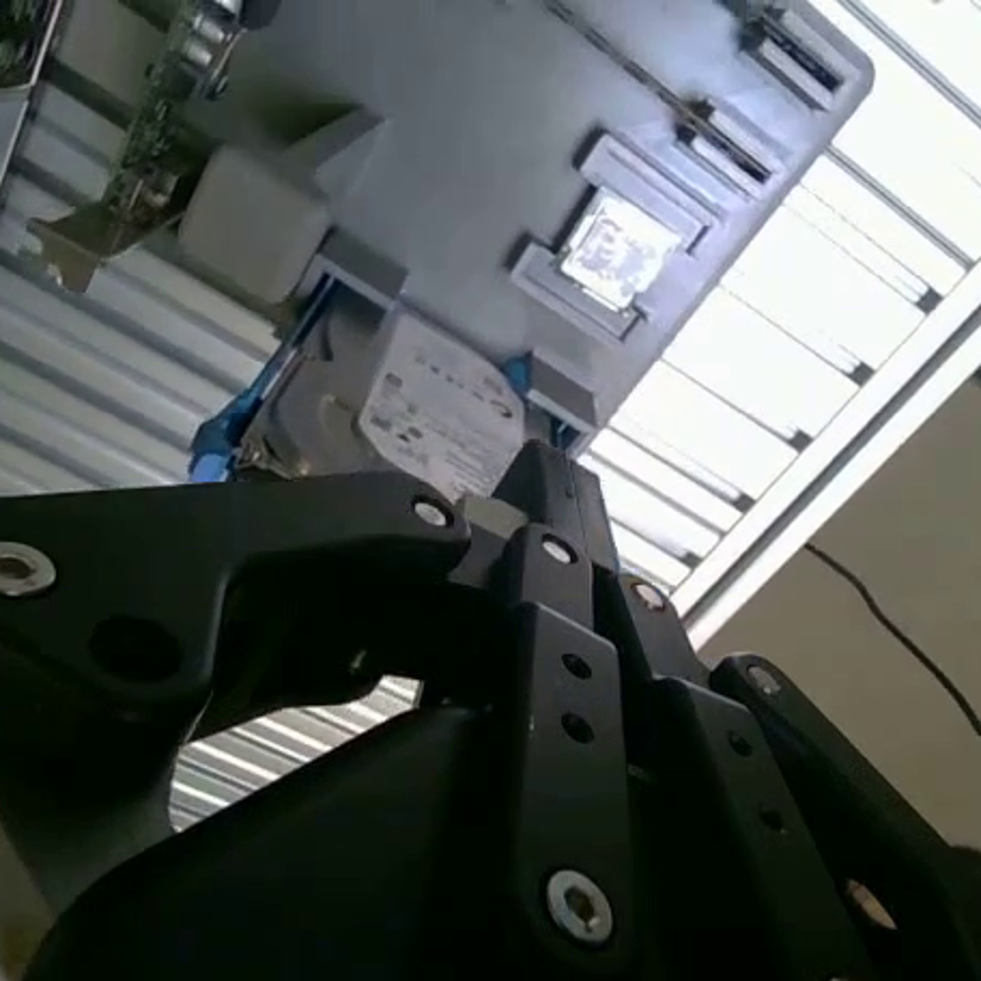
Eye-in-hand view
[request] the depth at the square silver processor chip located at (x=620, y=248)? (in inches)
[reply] The camera is 12.8 in from the square silver processor chip located at (x=620, y=248).
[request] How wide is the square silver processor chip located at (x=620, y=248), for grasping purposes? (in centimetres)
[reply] About 3.7 cm, judging by the image.
